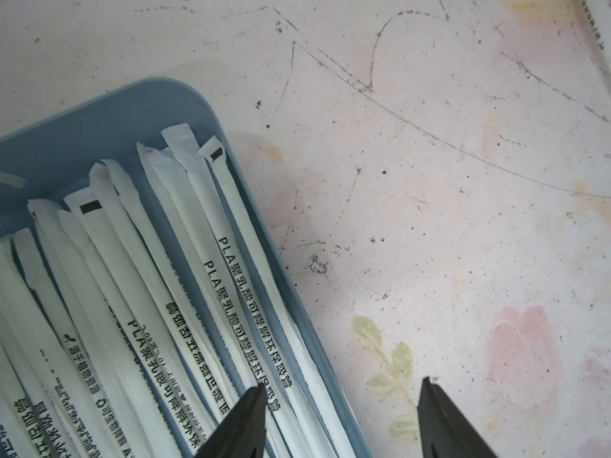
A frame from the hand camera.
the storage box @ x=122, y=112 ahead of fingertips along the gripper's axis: 86 mm
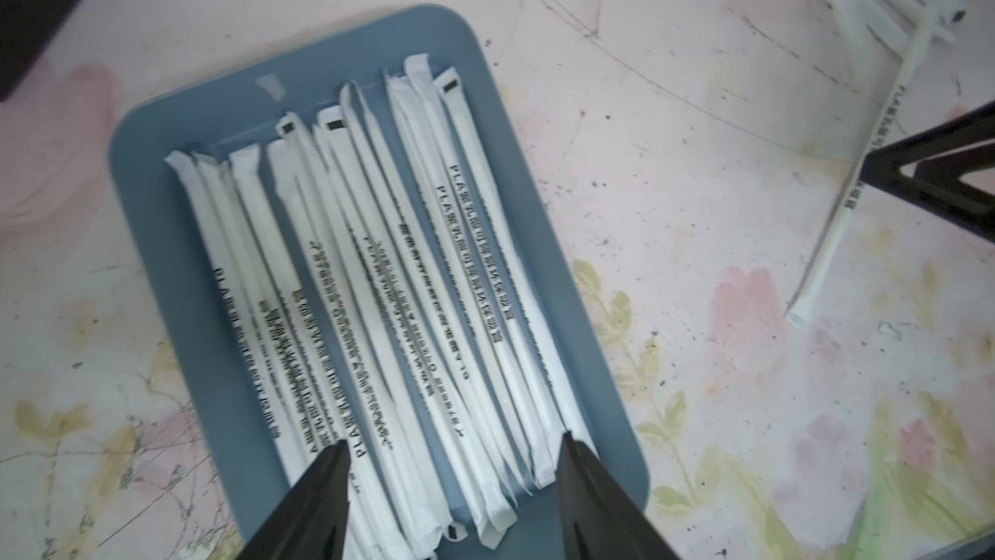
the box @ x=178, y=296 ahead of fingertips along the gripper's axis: 83 mm
